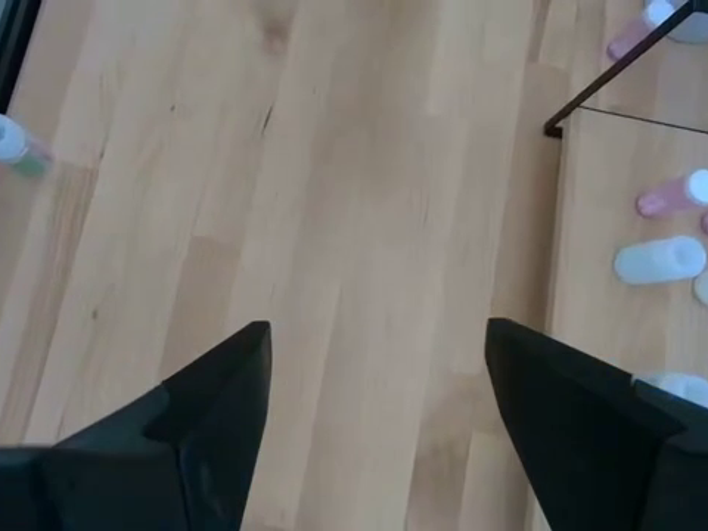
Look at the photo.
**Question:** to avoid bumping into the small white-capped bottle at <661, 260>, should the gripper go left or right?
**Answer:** left

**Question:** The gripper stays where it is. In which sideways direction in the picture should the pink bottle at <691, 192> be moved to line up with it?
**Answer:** left

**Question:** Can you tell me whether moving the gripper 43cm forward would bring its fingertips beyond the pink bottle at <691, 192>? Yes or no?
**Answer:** Yes.

